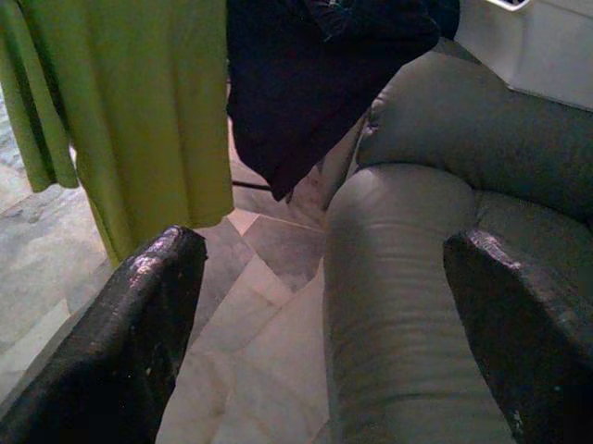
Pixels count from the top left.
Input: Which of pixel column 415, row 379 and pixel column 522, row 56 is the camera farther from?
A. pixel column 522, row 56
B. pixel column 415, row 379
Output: A
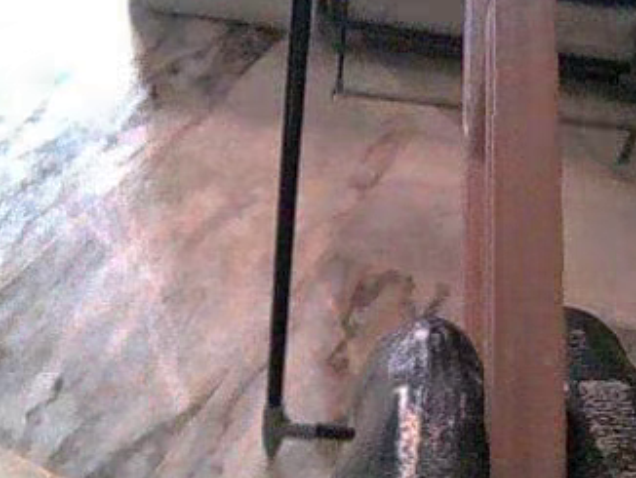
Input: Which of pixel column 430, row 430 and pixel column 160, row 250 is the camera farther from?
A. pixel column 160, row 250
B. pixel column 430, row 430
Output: A
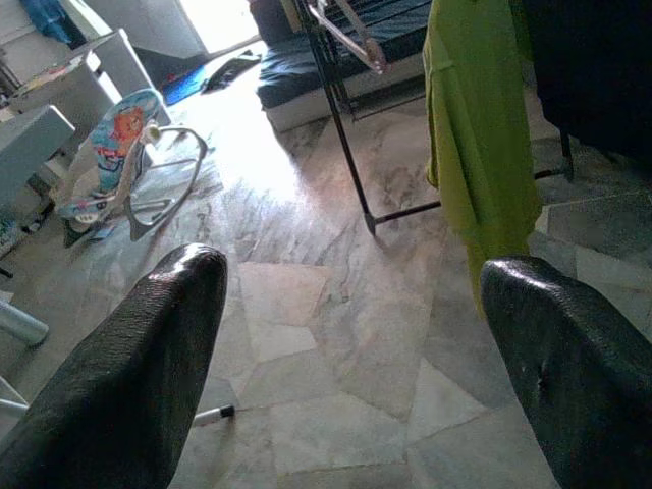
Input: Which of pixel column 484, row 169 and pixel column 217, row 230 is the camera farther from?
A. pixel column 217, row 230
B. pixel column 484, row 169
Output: A
